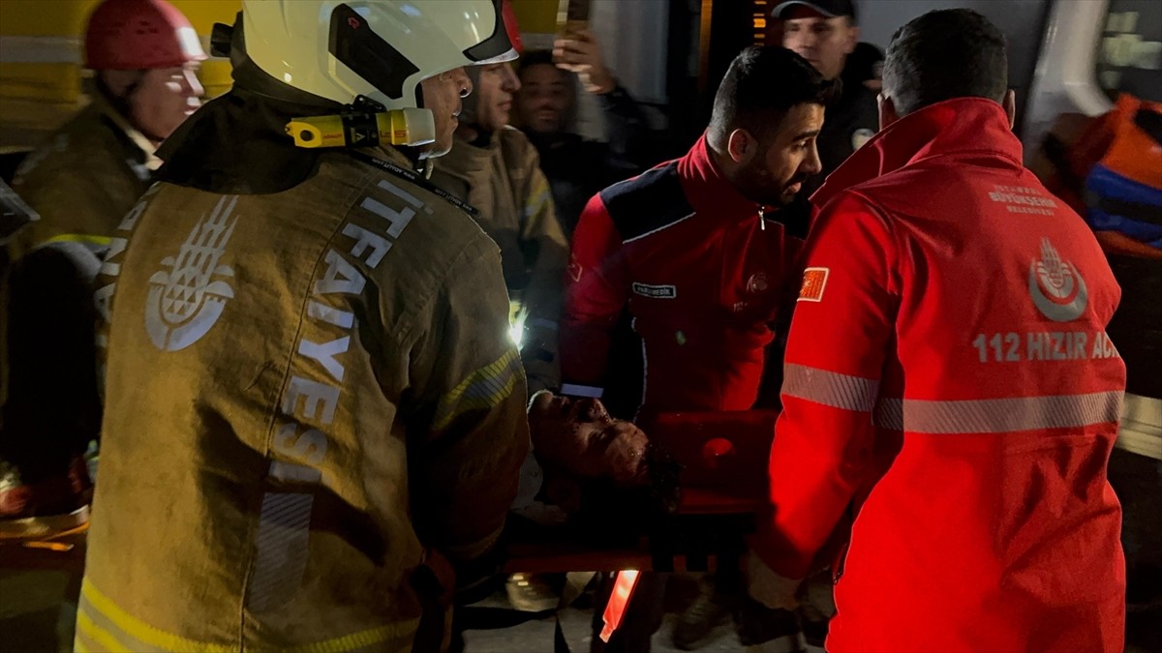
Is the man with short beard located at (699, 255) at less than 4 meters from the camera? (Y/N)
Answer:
Y
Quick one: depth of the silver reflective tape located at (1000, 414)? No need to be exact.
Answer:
That's 1.6 meters.
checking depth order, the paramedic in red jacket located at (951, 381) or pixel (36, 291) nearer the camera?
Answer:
The nearer one is the paramedic in red jacket located at (951, 381).
